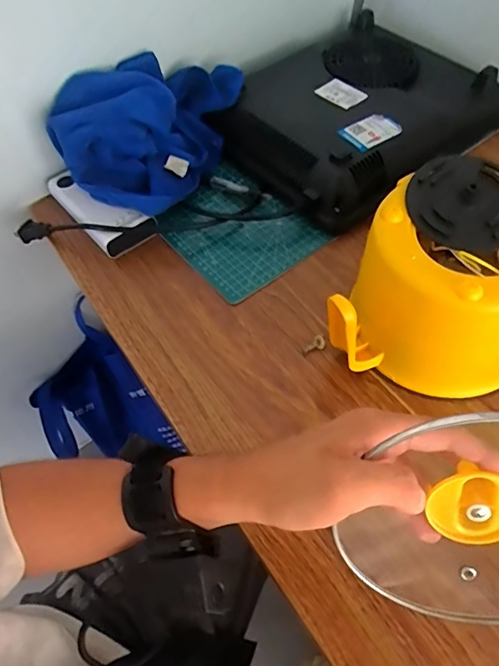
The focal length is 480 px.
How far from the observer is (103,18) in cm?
47.3

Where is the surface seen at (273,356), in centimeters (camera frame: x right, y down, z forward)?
(2.3, 2.3, 45.7)

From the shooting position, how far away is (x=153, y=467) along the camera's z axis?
288 millimetres

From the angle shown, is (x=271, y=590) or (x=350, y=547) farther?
(x=271, y=590)

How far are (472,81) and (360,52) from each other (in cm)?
15.3

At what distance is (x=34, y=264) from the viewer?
27.78 inches

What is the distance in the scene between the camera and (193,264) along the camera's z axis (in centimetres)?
52.8

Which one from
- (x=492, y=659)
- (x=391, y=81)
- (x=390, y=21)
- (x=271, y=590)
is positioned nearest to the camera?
(x=492, y=659)

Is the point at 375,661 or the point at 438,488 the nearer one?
the point at 438,488

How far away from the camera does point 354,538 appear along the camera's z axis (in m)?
0.354

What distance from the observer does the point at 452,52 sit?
0.788m

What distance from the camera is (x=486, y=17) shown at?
749 mm

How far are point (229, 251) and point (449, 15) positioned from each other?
56.5 centimetres

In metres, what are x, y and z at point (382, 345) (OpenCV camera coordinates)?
(0.119, 0.012, 0.426)

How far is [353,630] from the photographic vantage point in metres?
0.328

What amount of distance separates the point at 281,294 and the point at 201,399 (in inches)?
5.57

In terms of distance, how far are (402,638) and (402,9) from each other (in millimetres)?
833

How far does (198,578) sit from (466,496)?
0.520 feet

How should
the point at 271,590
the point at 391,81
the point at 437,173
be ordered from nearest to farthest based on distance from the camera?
the point at 437,173 < the point at 391,81 < the point at 271,590

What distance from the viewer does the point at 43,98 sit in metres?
0.490

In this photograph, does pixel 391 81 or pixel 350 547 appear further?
pixel 391 81

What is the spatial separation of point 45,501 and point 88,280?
0.276 meters

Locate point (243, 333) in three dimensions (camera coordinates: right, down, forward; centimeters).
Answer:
(-0.6, 0.1, 47.5)
